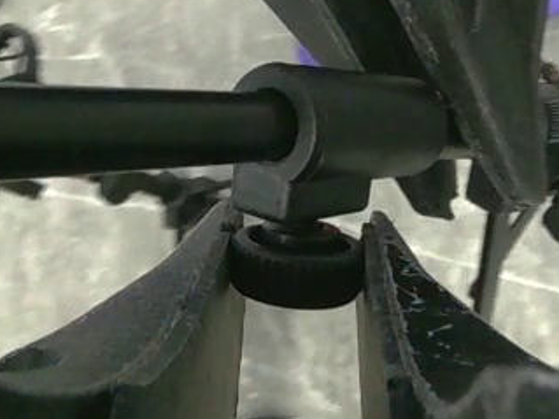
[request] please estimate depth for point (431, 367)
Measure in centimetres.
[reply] 7.6 cm.
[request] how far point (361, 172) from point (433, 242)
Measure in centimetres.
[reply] 37.2 cm.
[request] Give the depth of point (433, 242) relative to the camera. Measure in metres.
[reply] 0.479 m.
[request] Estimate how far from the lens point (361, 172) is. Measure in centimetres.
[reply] 11.9 cm.
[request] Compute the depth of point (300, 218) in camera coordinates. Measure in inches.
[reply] 4.4 in.
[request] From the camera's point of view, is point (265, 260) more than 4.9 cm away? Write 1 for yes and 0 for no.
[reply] 1
